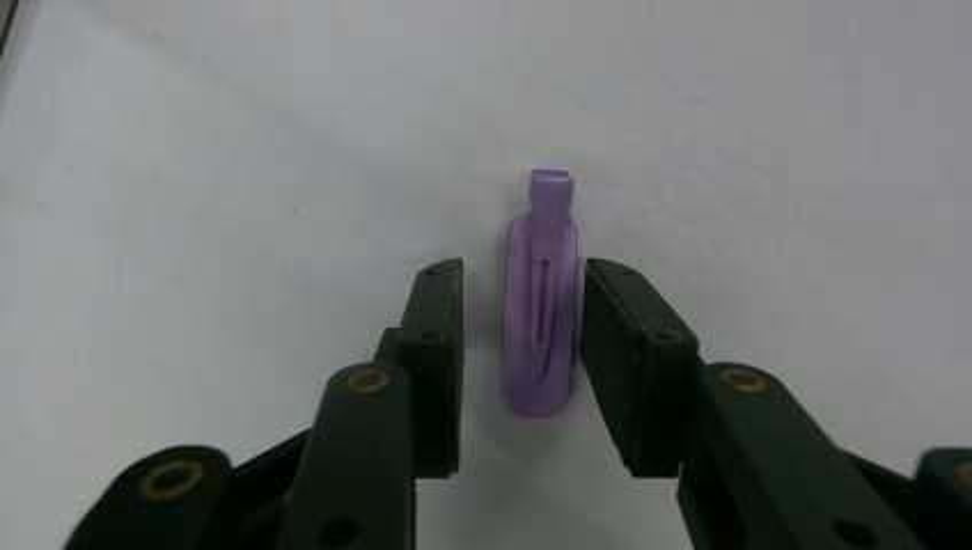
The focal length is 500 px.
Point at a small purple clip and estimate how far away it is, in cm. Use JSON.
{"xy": [539, 310], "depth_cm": 9.1}
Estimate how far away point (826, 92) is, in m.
0.101
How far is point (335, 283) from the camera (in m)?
0.113
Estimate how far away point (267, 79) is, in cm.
10.9
